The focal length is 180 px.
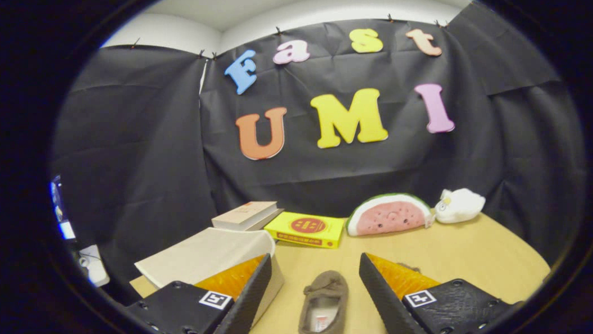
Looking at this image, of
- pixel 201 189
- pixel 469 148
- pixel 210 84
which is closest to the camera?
pixel 469 148

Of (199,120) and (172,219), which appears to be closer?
(172,219)

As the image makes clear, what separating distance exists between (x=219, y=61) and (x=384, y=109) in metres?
1.478

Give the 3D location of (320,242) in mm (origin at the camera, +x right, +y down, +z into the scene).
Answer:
(69, 268, 516)

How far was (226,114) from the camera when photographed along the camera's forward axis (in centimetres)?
115.2

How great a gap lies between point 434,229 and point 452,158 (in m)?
0.474

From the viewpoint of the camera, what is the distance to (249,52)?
112.9 cm

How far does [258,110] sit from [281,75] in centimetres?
30.1

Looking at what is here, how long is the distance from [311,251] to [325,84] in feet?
3.042

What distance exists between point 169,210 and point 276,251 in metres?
0.788

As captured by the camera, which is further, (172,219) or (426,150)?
(172,219)

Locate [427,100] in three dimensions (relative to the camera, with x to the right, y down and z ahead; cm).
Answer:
(64.1, -40.1, 68.0)

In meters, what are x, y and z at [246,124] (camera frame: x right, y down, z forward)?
(-0.319, -0.306, 1.090)

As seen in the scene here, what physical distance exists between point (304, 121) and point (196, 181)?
81.0 cm

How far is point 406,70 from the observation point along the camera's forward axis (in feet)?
2.340

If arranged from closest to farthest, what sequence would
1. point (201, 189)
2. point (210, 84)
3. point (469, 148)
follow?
point (469, 148) < point (201, 189) < point (210, 84)

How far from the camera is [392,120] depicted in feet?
2.547

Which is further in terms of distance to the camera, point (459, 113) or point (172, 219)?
point (172, 219)

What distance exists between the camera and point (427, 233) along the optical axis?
1.450 ft

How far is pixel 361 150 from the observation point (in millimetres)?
841

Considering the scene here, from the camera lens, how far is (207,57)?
122.1 centimetres

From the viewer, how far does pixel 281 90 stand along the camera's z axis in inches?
39.83

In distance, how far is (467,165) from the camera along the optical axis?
610 mm
